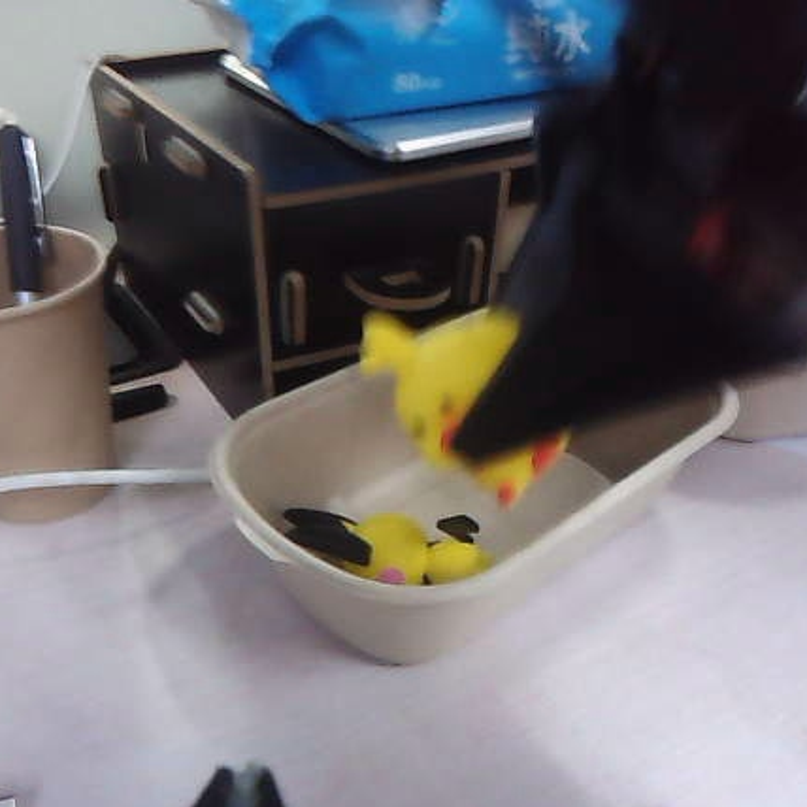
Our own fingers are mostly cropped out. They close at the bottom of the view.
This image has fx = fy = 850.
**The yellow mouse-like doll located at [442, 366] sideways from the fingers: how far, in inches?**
1.5 inches to the right.

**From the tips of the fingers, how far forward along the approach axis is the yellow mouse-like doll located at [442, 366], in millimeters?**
Approx. 144 millimeters.

